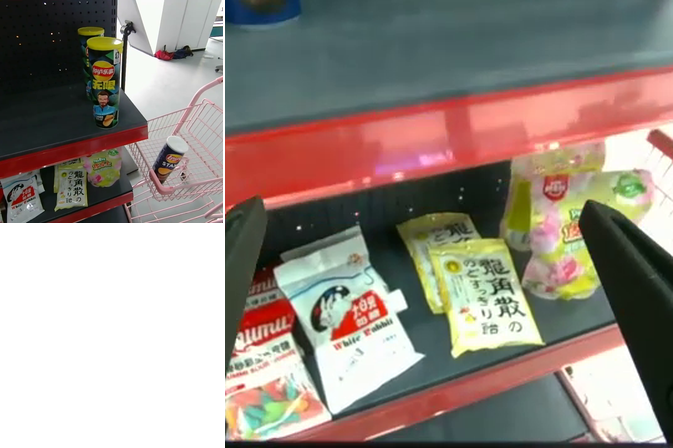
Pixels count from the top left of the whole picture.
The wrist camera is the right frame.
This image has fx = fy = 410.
Query: How wide must the gripper open to fit around the snack bags near (483, 298), in cm? Tell me briefly.
Result: Roughly 12.4 centimetres.
Query: How far into the scene is the snack bags near (483, 298), counting from the camera, in cm? Tell me briefly.
Result: Approximately 59.9 centimetres.
Query: Estimate the camera's range to the black shelf near (371, 143). In cm, please. Tell me briefly.
Result: Around 22.1 centimetres.
